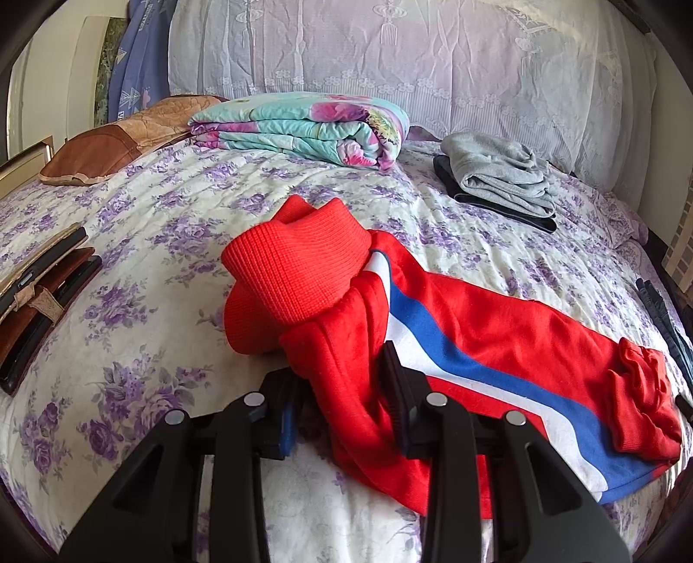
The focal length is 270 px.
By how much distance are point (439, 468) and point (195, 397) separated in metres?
0.107

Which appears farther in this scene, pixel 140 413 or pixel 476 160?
pixel 476 160

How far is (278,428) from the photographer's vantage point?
6.8 cm

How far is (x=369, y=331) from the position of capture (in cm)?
11.0

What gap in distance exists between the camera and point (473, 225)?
1.122ft

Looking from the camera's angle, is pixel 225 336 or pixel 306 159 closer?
pixel 225 336

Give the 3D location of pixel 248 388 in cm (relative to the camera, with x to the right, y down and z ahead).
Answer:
(-4.5, 4.9, 11.3)

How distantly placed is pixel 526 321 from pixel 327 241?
0.160 meters

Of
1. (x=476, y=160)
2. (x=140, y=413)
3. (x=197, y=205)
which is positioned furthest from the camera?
(x=476, y=160)

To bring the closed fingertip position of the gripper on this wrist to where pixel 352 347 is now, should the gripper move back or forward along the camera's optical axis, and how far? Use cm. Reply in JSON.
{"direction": "back", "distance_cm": 3.1}

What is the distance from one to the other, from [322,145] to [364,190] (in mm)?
162

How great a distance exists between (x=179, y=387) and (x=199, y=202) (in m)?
0.215

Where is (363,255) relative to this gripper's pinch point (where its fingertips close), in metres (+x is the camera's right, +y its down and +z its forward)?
(0.010, -0.050, 0.007)

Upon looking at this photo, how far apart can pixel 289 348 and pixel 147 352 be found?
0.295 ft

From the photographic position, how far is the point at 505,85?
1.705ft

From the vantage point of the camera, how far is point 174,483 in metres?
0.040

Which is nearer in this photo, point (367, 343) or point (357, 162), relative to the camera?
point (367, 343)

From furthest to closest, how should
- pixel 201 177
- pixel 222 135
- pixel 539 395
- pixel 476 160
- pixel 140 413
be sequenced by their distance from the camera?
pixel 222 135 → pixel 476 160 → pixel 201 177 → pixel 539 395 → pixel 140 413

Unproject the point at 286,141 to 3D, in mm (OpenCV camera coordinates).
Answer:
(-104, -256, 422)

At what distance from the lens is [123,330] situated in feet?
0.378

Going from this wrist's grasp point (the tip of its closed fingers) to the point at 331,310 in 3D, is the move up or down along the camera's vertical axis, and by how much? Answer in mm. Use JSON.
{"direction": "up", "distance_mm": 25}

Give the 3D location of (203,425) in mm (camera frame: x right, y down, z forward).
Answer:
(-45, 45, 67)

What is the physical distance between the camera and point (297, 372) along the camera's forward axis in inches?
3.62

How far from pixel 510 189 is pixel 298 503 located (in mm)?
505

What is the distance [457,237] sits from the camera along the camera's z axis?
305mm

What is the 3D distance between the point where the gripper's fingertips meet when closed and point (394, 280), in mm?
48

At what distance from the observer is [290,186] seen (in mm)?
319
